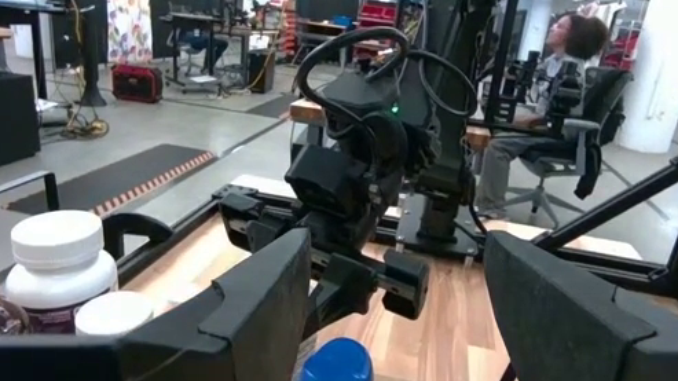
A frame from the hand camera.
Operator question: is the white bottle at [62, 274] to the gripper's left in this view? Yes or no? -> Yes.
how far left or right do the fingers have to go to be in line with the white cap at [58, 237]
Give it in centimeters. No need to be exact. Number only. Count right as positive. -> -21
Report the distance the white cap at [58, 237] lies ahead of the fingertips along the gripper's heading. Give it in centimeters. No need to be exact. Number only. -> 15
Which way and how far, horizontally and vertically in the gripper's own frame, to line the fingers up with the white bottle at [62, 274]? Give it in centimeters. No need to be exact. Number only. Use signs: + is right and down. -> (-21, 10)
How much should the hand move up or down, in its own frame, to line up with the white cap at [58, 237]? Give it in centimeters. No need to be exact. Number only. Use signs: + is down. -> 8
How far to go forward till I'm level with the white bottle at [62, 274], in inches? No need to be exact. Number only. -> 6
